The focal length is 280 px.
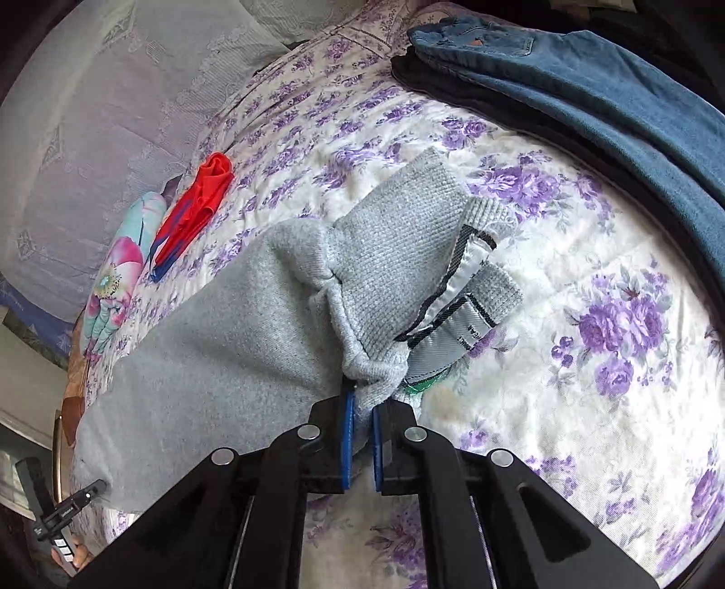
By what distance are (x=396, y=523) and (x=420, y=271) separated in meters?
0.101

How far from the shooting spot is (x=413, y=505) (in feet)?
0.286

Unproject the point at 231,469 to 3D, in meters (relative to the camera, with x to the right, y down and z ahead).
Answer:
(-0.035, 0.042, 0.058)

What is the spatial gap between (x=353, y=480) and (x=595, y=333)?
0.376 feet

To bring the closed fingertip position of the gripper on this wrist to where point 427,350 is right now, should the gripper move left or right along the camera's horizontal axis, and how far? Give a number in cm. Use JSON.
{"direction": "right", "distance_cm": 2.1}

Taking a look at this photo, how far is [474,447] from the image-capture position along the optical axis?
0.286 ft

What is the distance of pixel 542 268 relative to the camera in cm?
10.2

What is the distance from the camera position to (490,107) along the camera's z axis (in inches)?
6.48

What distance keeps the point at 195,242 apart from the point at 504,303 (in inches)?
17.14

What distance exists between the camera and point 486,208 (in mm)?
87

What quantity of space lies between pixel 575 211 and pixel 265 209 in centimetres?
28.7

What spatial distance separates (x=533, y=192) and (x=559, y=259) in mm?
46

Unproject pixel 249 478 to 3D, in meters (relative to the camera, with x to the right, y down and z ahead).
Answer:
(-0.030, 0.045, 0.060)

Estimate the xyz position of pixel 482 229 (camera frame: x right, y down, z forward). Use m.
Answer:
(0.040, -0.027, 0.085)

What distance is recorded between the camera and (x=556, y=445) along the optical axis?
0.233 ft

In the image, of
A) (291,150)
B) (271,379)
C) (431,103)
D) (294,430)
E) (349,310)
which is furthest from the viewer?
(291,150)

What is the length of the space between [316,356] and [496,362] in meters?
0.076

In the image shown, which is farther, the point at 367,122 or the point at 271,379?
the point at 367,122

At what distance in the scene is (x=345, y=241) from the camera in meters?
0.122

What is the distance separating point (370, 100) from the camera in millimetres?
299

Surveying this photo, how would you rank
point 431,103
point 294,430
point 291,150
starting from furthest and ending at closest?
point 291,150 → point 431,103 → point 294,430

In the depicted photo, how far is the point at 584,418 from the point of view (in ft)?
0.226

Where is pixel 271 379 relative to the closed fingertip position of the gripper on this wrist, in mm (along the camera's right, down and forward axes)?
(-49, 0, 5)

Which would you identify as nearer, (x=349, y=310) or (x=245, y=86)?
(x=349, y=310)

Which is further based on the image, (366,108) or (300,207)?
(366,108)

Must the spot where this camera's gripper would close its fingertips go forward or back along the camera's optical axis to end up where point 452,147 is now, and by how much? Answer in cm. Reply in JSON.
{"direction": "forward", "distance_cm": 4.4}

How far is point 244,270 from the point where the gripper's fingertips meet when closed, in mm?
90
